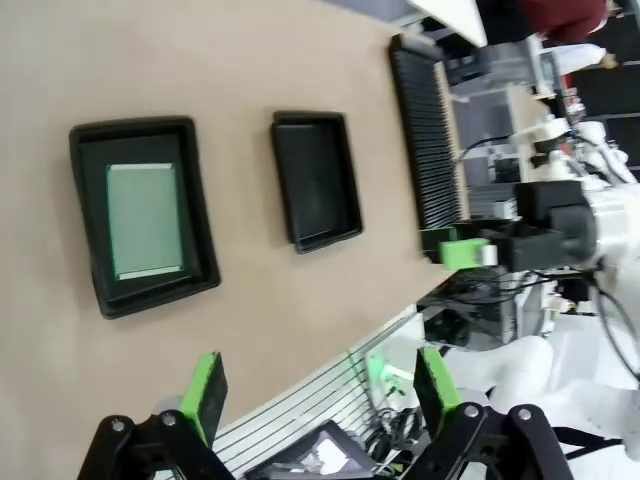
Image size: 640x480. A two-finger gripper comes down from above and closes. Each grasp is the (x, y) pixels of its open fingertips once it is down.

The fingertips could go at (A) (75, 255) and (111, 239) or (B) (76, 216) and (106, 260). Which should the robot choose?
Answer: A

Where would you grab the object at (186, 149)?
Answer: [[71, 228], [103, 220]]

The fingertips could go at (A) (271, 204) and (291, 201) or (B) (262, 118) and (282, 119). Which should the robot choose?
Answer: A

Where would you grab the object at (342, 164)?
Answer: [[265, 196], [294, 188]]

